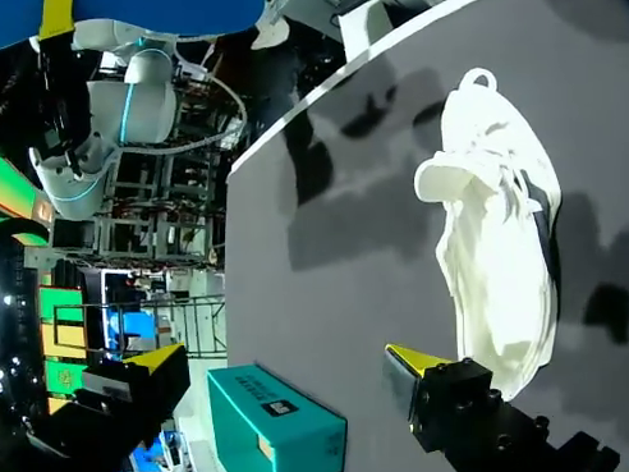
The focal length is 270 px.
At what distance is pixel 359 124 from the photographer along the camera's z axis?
41.6cm

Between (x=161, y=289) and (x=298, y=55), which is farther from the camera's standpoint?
(x=161, y=289)

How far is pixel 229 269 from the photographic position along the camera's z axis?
86.2 cm

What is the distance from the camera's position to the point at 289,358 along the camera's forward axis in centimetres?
52.8

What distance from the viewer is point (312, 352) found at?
46.8 centimetres

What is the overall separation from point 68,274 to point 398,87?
20.744 feet

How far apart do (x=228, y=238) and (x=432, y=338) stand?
30.43 inches

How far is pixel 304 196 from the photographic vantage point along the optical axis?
0.533 m

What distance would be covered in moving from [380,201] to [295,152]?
0.274 m

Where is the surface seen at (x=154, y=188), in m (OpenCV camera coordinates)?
(-1.356, -0.424, 1.996)

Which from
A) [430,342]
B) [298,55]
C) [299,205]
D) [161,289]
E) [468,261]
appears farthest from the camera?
[161,289]

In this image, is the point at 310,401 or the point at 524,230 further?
the point at 310,401

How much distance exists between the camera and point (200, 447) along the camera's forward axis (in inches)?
133.14

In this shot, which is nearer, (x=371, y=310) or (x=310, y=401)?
(x=371, y=310)

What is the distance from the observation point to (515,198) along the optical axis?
0.143 metres

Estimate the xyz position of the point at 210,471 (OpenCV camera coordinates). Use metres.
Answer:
(-1.826, 4.245, 3.227)

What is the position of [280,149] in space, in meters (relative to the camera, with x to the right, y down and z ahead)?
(-0.081, -0.215, 0.641)

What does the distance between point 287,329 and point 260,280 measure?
0.555ft

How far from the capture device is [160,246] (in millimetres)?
1997

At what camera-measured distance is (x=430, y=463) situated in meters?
0.237

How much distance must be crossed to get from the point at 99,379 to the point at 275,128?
713 millimetres

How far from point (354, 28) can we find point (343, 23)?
0.343ft

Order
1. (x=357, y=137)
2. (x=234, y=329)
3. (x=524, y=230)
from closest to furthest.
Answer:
(x=524, y=230), (x=357, y=137), (x=234, y=329)
